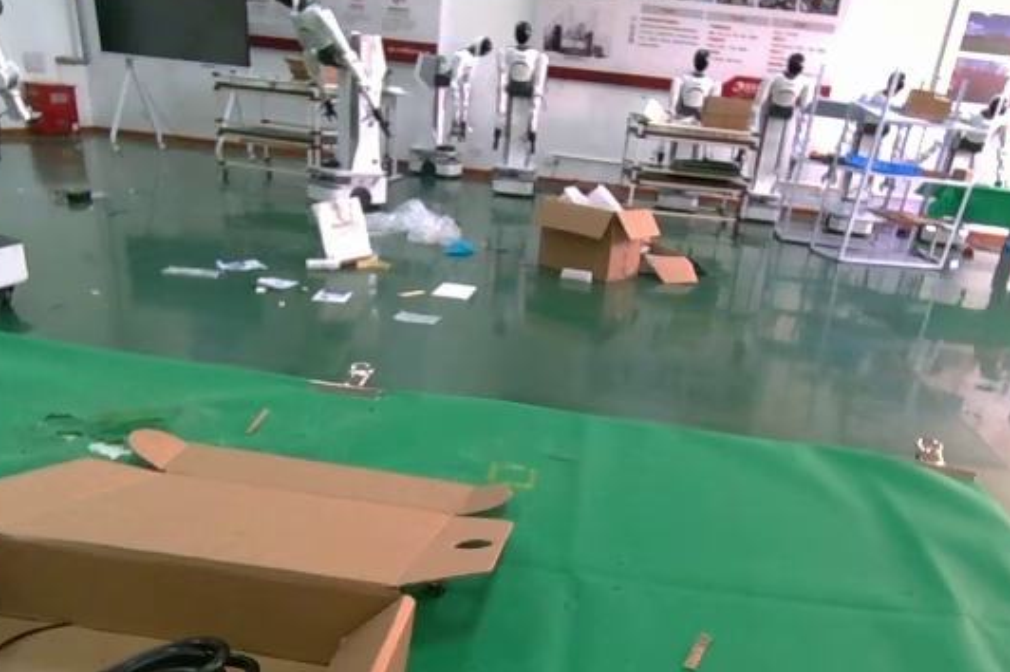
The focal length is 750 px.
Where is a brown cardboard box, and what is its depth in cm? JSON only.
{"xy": [593, 240], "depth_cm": 408.9}
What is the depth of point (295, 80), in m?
5.812
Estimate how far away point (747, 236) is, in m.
5.572
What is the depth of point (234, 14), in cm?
582.3
